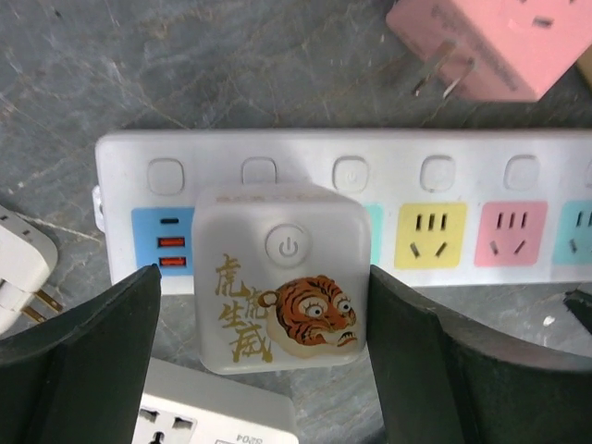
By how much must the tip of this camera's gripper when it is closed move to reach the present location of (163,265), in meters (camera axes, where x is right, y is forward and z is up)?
(-0.050, 0.039, -0.002)

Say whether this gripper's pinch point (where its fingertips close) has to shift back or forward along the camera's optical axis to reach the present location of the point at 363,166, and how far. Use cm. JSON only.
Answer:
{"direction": "forward", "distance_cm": 3.7}

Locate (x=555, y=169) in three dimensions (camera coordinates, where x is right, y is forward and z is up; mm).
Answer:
(123, 200, 25)

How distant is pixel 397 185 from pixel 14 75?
18.9 cm

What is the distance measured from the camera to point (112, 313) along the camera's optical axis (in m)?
0.095

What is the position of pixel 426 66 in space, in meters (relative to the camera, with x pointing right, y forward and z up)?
(0.061, 0.193, 0.073)

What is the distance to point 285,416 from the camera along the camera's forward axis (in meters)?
0.236

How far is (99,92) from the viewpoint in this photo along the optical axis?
188 mm

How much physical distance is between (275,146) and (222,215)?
71 mm

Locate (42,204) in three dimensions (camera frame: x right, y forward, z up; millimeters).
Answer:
(-133, 199, 9)

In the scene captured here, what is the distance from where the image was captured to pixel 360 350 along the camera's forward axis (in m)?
0.133

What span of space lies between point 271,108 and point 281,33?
0.116 feet

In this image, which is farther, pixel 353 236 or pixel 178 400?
pixel 178 400

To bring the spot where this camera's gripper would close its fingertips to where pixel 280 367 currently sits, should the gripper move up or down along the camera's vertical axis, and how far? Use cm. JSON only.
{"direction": "down", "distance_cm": 2.8}

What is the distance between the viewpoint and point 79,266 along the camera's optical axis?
212 mm

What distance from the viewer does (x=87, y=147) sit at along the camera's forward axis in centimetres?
19.5

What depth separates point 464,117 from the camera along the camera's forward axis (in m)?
0.218

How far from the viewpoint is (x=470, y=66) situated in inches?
6.82

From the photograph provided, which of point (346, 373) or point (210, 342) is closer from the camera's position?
point (210, 342)

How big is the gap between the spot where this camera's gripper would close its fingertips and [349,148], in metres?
0.073

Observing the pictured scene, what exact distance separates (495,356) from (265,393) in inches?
8.05

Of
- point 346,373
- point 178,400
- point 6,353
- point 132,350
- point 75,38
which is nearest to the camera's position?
point 6,353

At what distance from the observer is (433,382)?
88mm

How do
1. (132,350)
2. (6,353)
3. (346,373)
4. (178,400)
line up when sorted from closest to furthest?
(6,353) → (132,350) → (178,400) → (346,373)

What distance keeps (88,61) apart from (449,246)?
0.197 m

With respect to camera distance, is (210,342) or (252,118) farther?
(252,118)

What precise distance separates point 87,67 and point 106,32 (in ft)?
0.062
